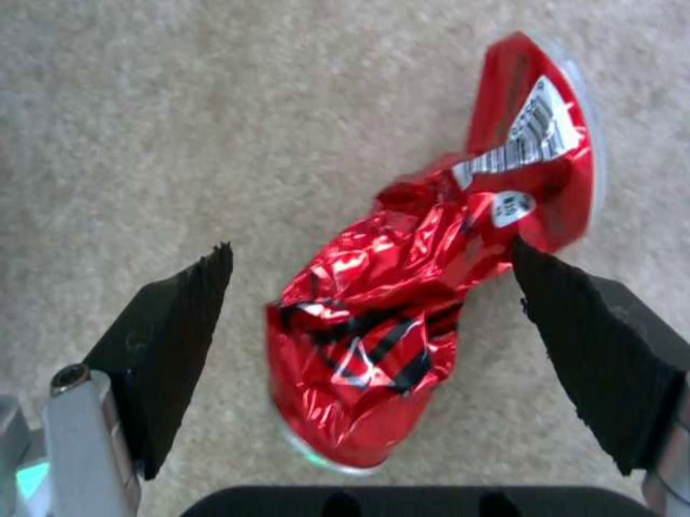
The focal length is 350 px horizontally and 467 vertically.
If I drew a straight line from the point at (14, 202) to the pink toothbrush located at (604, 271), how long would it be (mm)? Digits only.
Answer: Not in frame.
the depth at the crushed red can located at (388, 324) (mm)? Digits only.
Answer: 121
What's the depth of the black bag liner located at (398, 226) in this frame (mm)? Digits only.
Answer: Not in frame.
